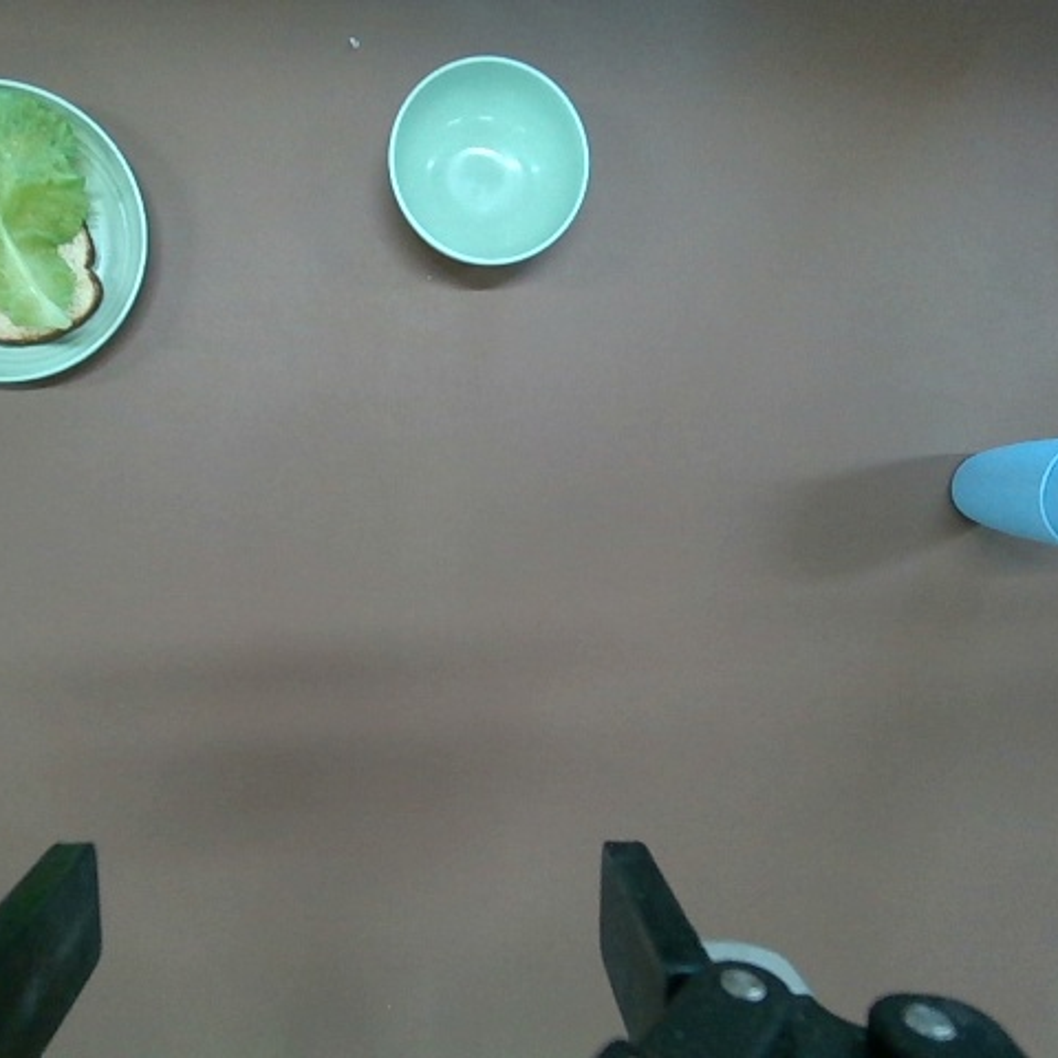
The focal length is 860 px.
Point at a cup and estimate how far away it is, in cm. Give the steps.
Position in the image: (1039, 490)
Edges: (1028, 441), (1028, 538)
Apparent size = 538 - 441 = 97 px
Real size ≈ 7.0 cm
Distance from the camera = focal length * real size / apparent size = 860 * 7.0 / 97 = 62.1 cm
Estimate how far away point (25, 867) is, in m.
0.645
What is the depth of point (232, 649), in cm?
64.0
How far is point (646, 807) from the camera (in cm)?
67.8
